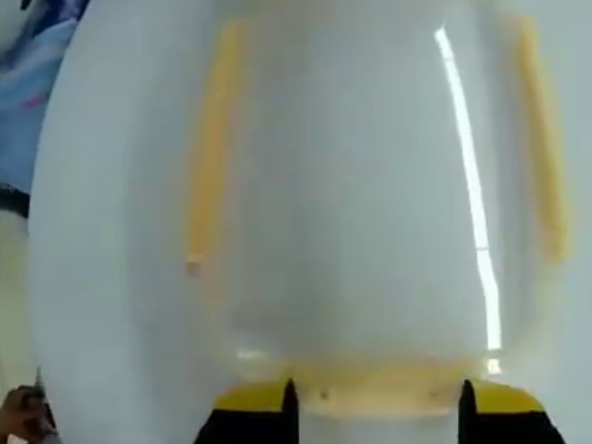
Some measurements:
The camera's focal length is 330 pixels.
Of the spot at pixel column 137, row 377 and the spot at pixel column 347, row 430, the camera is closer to the spot at pixel column 347, row 430.
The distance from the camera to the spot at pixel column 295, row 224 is 128 millimeters.
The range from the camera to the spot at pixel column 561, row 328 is 97 millimeters.
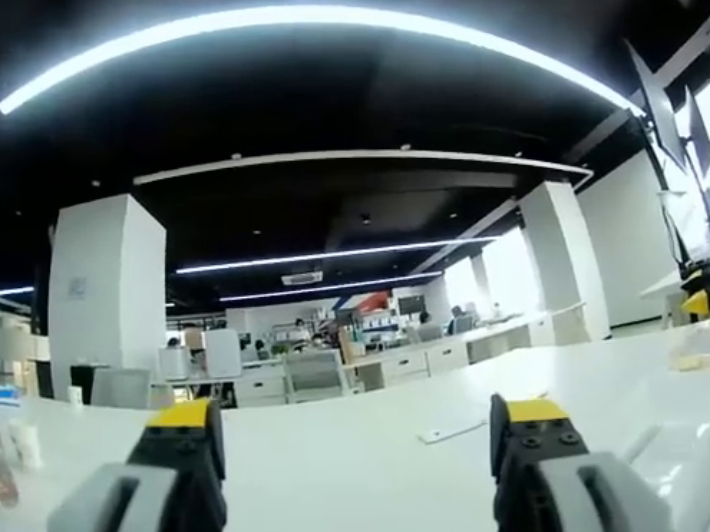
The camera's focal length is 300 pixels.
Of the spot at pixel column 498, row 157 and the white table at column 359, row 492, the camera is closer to the white table at column 359, row 492.
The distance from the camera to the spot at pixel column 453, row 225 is 5315 millimeters.
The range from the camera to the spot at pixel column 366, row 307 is 5440 millimeters.
